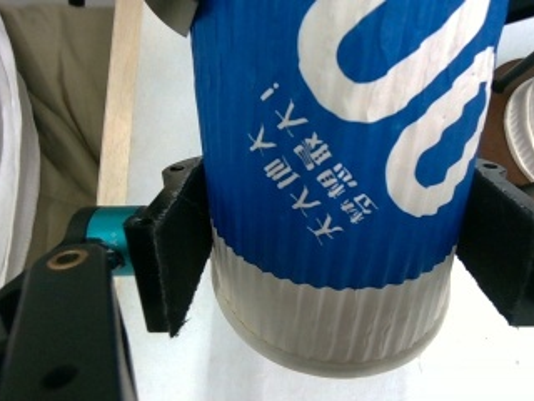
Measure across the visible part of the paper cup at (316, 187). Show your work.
Actual size: about 6.0 cm
Endpoints: (209, 187), (468, 187)
Size in pixels = 468 - 209 = 259 px
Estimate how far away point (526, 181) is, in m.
0.200
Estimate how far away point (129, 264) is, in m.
0.080
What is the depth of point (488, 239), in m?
0.087
